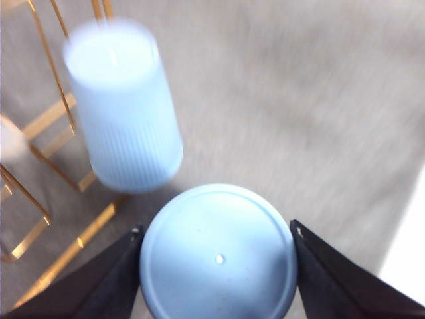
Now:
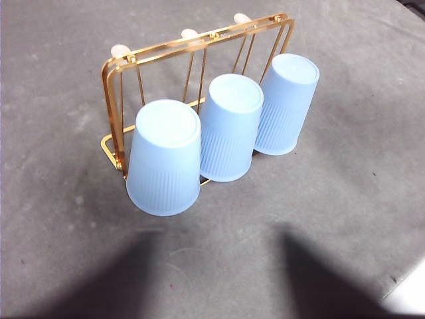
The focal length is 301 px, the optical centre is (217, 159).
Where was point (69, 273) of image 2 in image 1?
out of view
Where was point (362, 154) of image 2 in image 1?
[288, 123]
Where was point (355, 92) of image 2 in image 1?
[260, 39]
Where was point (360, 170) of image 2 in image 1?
[290, 147]
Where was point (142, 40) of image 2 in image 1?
out of view
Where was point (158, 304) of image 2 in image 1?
out of view
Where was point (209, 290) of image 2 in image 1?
out of view
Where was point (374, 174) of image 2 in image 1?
[308, 146]
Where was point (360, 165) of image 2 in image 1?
[289, 140]
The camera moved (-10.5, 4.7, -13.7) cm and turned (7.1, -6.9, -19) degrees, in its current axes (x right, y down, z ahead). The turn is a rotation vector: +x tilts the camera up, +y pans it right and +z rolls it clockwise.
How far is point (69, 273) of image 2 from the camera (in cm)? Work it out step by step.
Same point in image 1: out of view, so can't triangulate
Estimated depth ≈ 32.2 cm
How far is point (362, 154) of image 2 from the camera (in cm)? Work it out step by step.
Same point in image 1: (288, 123)
Lens distortion: small
With the camera's turn undone = (288, 123) rotated by (-7.1, 6.9, 19) degrees = (329, 191)
Parallax in y = 191 - 154 = 37 px
Pixels from centre = 191 - 159 = 32 px
Depth = (focal length * move down - pixels from centre * move ahead) / parallax = (301 * 4.7 - 32 * (-13.7)) / 37 = (1414.7 - (-438.4)) / 37 = 1853.1 / 37 = 50.1 cm
